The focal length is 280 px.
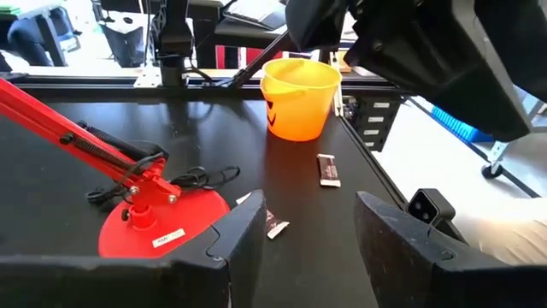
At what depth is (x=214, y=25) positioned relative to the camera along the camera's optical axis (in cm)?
93.7

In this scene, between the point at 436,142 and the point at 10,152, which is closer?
the point at 10,152

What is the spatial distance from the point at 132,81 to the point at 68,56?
194.6 cm

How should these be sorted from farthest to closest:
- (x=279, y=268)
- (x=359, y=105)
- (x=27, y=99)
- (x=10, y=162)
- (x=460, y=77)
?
(x=359, y=105) > (x=10, y=162) > (x=279, y=268) > (x=27, y=99) > (x=460, y=77)

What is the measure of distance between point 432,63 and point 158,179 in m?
0.251

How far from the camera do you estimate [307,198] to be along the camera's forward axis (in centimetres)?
40.9

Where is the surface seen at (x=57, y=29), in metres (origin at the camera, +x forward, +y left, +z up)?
(1.853, 1.478, 0.861)

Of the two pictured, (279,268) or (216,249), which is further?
(279,268)

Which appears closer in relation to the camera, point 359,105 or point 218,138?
point 218,138

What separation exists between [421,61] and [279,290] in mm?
261

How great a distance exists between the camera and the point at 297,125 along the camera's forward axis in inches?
19.85

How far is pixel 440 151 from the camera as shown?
2073 mm

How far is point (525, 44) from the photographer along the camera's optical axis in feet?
0.515

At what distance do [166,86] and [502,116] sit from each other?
0.629 meters

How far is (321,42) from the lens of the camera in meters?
0.122

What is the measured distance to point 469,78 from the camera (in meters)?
0.115

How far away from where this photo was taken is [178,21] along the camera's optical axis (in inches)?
20.90

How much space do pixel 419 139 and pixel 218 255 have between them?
2.421 m

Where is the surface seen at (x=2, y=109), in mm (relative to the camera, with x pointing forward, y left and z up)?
(216, 215, 37)

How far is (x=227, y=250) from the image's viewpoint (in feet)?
0.203

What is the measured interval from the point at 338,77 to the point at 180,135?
30.7 centimetres

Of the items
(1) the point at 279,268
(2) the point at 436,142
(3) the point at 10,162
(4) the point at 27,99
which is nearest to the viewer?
(4) the point at 27,99

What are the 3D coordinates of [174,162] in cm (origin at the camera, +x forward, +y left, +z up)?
(44.9, 16.4, -0.9)
